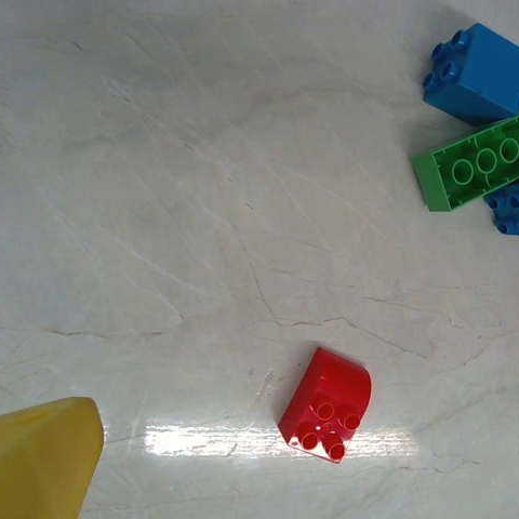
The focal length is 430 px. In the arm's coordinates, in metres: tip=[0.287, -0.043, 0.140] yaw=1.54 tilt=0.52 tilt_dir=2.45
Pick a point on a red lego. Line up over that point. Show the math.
Red lego: at (324, 411)
Going straight down, the gripper lands at: (229, 320)
Error right in the image ≈ 0.042 m
Error up in the image ≈ -0.045 m
Image right, in the arm's axes = (cos(yaw), sin(yaw)) = (cos(1.54), sin(1.54)) = (0.031, 1.000)
Image up, in the arm's axes = (-sin(yaw), cos(yaw)) = (-1.000, 0.031)
Move = error right · image right + error up · image up = 0.042 · (0.031, 1.000) + (-0.045) · (-1.000, 0.031) = (0.046, 0.041) m
Goal = tip + move = (0.287, -0.043) + (0.046, 0.041) = (0.333, -0.002) m
Distance to move = √(0.046² + 0.041²) = 0.062 m
Lined up before moving (within 0.02 m)? 0.062 ≥ 0.02, so no
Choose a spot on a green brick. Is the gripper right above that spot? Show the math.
Green brick: at (457, 173)
Going straight down, the gripper lands at: (229, 320)
Error right in the image ≈ 0.118 m
Error up in the image ≈ 0.074 m
Image right, in the arm's axes = (cos(yaw), sin(yaw)) = (cos(1.54), sin(1.54)) = (0.031, 1.000)
Image up, in the arm's axes = (-sin(yaw), cos(yaw)) = (-1.000, 0.031)
Move = error right · image right + error up · image up = 0.118 · (0.031, 1.000) + 0.074 · (-1.000, 0.031) = (-0.070, 0.120) m
Goal = tip + move = (0.287, -0.043) + (-0.070, 0.120) = (0.217, 0.077) m
Distance to move = √((-0.070)² + 0.120²) = 0.139 m
Lined up (within 0.02 m)? 0.139 ≥ 0.02, so no
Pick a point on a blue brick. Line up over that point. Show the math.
Blue brick: at (476, 81)
Going straight down, the gripper lands at: (229, 320)
Error right in the image ≈ 0.113 m
Error up in the image ≈ 0.116 m
Image right, in the arm's axes = (cos(yaw), sin(yaw)) = (cos(1.54), sin(1.54)) = (0.031, 1.000)
Image up, in the arm's axes = (-sin(yaw), cos(yaw)) = (-1.000, 0.031)
Move = error right · image right + error up · image up = 0.113 · (0.031, 1.000) + 0.116 · (-1.000, 0.031) = (-0.112, 0.117) m
Goal = tip + move = (0.287, -0.043) + (-0.112, 0.117) = (0.175, 0.074) m
Distance to move = √((-0.112)² + 0.117²) = 0.162 m
Lined up before moving (within 0.02 m)? 0.162 ≥ 0.02, so no
